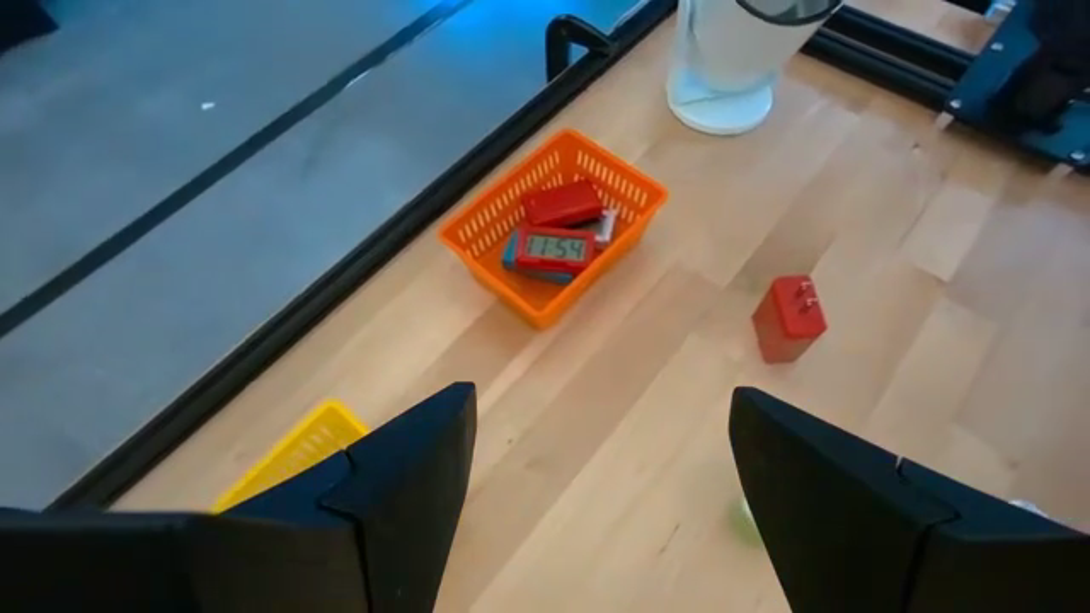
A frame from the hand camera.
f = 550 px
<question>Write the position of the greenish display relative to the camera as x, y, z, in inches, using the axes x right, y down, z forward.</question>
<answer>(0.2, -2.0, 17.5)</answer>
